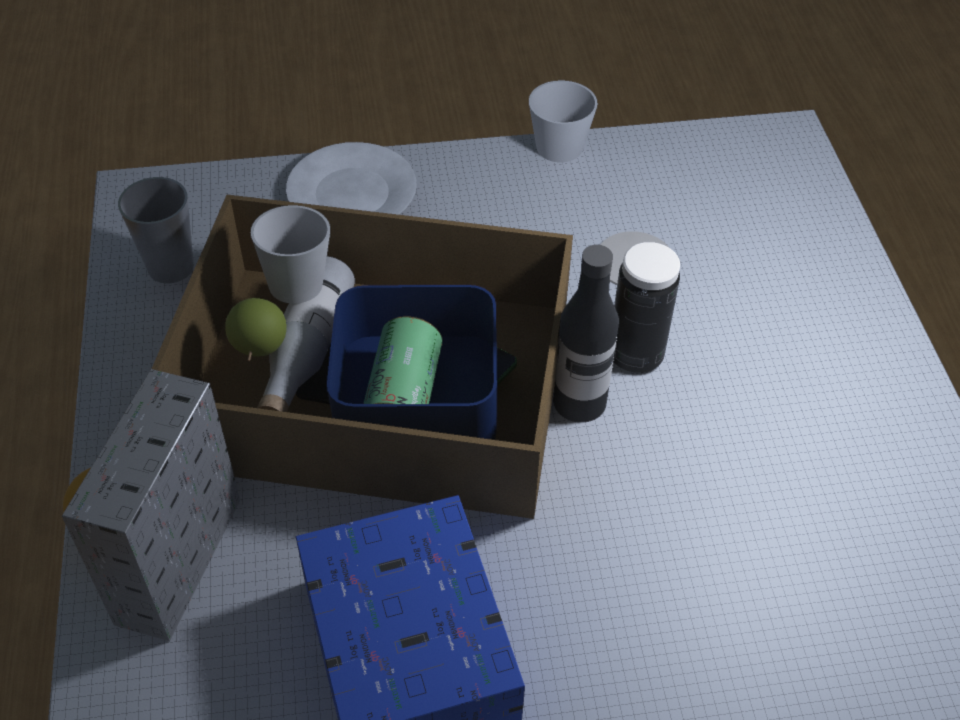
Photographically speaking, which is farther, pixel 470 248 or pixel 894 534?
pixel 470 248

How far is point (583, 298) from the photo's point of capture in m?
1.195

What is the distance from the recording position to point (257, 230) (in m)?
1.298

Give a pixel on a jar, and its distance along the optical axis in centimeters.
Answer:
(645, 305), 127.5 centimeters

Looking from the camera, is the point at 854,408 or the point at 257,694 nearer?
the point at 257,694

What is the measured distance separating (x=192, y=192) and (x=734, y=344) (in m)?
0.715

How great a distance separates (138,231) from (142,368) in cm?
15.7

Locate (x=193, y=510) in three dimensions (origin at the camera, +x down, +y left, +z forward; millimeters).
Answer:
(142, 271, 1133)

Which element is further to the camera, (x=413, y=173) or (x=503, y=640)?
(x=413, y=173)

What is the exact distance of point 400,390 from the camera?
1223 millimetres

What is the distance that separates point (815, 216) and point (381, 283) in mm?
564

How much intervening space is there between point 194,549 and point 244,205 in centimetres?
42.1

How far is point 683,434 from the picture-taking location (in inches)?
51.74

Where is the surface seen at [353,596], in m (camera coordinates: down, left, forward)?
(0.214, 0.114, 1.085)

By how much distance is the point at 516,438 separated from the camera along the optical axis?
130.5 centimetres

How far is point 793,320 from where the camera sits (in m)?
1.423

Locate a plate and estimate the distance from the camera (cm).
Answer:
[353,178], 156.8 cm

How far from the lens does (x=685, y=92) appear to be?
3116mm

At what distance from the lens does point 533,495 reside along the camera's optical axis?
3.969 feet
